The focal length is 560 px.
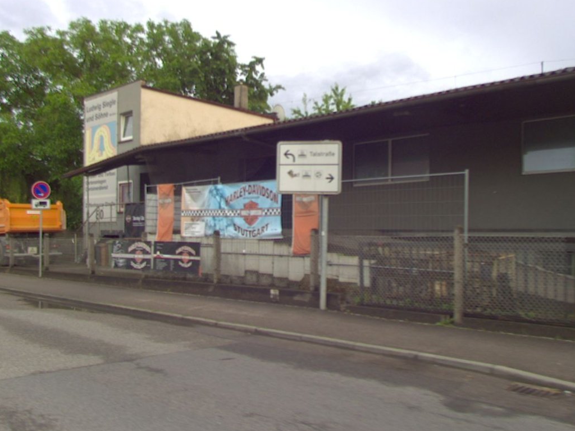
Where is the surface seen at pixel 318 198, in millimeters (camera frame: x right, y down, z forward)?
(683, -363, 12604)

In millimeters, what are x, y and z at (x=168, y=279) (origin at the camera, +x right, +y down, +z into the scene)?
(-3523, 1837, 16479)

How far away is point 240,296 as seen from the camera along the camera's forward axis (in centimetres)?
1268

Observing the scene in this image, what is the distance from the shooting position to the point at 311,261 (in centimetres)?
1133

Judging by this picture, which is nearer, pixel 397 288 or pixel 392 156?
pixel 397 288

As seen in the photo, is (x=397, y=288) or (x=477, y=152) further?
(x=477, y=152)

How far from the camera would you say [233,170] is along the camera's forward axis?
20.7 metres

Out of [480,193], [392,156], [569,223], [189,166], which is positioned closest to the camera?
[569,223]

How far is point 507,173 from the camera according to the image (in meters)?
14.1

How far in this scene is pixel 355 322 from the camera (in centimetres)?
990

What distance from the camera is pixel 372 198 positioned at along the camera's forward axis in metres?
16.7

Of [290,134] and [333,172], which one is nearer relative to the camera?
[333,172]

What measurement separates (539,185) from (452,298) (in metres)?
5.44

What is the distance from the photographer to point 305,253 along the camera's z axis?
12812mm

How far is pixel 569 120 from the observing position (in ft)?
43.5

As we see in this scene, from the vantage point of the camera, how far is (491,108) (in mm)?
14417

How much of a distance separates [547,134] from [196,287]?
9.18 m

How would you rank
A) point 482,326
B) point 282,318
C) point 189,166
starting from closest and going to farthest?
point 482,326 < point 282,318 < point 189,166

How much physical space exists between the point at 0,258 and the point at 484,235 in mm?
20531

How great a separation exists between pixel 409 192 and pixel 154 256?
7257mm

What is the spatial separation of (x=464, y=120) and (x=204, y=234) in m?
7.48

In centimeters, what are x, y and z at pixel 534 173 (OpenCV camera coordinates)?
(594, -96, 1370)

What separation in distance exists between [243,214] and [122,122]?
1441cm
